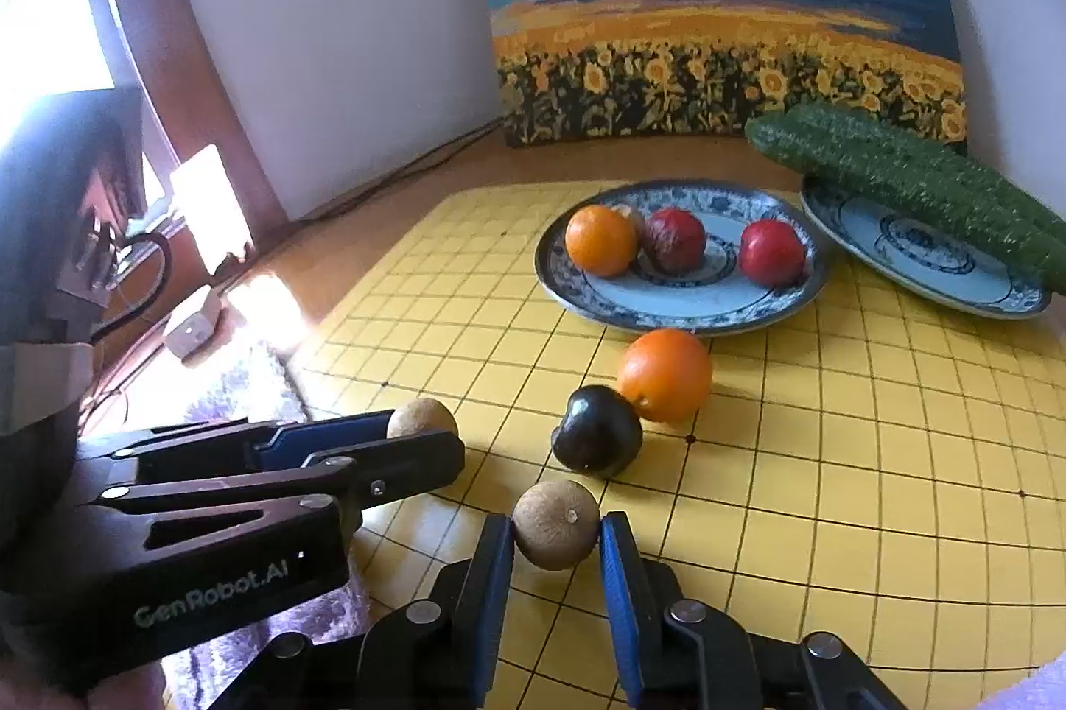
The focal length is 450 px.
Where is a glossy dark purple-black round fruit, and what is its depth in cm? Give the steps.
Position in the image: (596, 437)
Endpoints: (563, 416), (638, 452)
Apparent span = sqrt((638 - 563)^2 + (452 - 416)^2) = 83 px
True span ≈ 2.5 cm
Distance = focal length * true span / apparent span = 450 * 2.5 / 83 = 13.6 cm
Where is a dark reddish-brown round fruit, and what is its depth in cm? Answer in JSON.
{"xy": [772, 255], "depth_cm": 16.7}
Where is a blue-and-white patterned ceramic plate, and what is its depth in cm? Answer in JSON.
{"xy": [711, 301], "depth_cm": 18.7}
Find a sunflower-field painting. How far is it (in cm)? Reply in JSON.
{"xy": [625, 22], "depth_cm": 30.7}
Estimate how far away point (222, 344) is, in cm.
29.3
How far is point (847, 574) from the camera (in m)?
0.108
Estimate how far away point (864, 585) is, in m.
0.104
